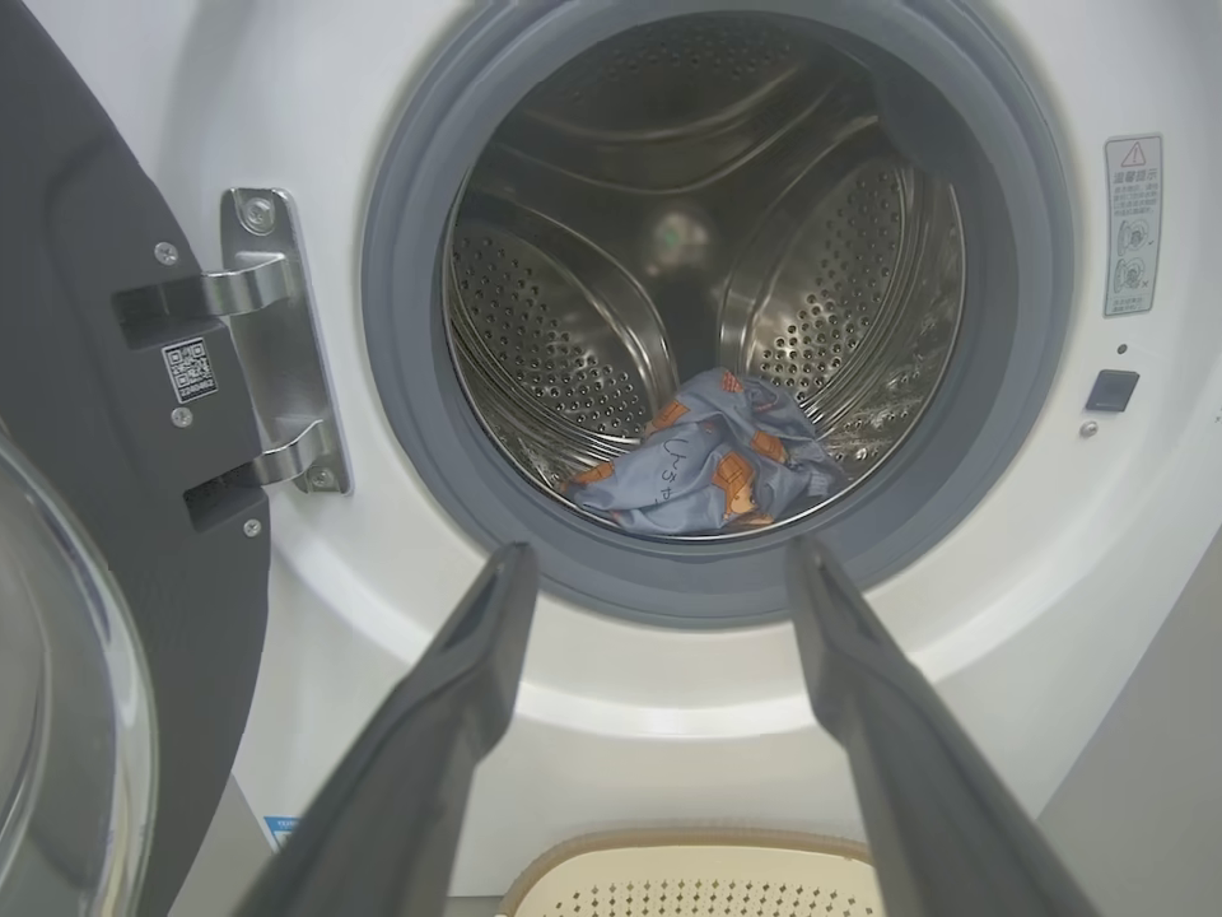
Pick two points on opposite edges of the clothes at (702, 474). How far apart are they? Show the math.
Real span ≈ 15.7 cm
Edge pixels: (622, 527), (801, 410)
Apparent span = sqrt((801 - 622)^2 + (527 - 410)^2) = 214 px
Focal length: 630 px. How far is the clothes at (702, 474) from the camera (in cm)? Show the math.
Depth = focal length * real span / apparent span = 630 * 15.7 / 214 = 46.2 cm
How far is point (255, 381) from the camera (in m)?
0.270
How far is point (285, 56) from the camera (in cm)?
22.4
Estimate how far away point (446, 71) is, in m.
0.231
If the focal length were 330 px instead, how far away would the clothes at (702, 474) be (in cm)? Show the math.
Depth = focal length * real span / apparent span = 330 * 15.7 / 214 = 24.2 cm
